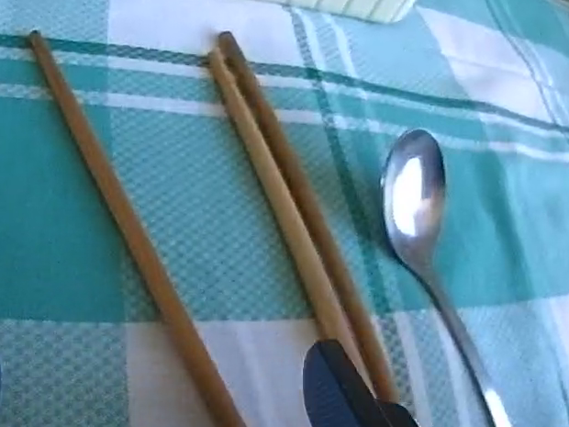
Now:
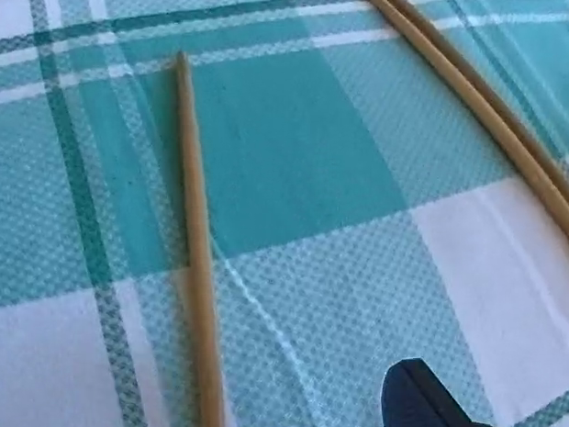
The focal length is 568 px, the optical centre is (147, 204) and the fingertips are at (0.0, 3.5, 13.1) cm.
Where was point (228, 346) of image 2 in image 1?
out of view
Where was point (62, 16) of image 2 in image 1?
out of view
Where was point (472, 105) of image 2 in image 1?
[281, 218]
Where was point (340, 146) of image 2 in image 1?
[70, 224]
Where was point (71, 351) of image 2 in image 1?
out of view
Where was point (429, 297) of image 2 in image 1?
out of view
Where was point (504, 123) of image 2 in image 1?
[315, 251]
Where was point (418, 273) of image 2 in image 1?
[99, 403]
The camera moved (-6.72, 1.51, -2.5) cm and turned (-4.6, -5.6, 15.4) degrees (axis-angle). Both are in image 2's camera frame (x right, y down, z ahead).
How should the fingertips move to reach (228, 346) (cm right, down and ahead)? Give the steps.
Same point in image 1: out of view, so can't triangulate
Estimated depth: about 14.2 cm
Right of the camera: about 2.1 cm
Down from the camera: about 3.7 cm
From the fingertips = (right, down, depth) - fingertips = (2.1, 3.7, 14.2) - (0.0, 3.5, 13.1) = (2.1, 0.2, 1.1) cm
Between the fingers? maybe
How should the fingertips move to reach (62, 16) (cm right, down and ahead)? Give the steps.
Same point in image 1: out of view, so can't triangulate
Estimated depth: about 20.0 cm
Right of the camera: about -3.1 cm
Down from the camera: about -6.9 cm
From the fingertips = (right, down, depth) - fingertips = (-3.1, -6.9, 20.0) - (0.0, 3.5, 13.1) = (-3.1, -10.4, 6.9) cm
Between the fingers? no
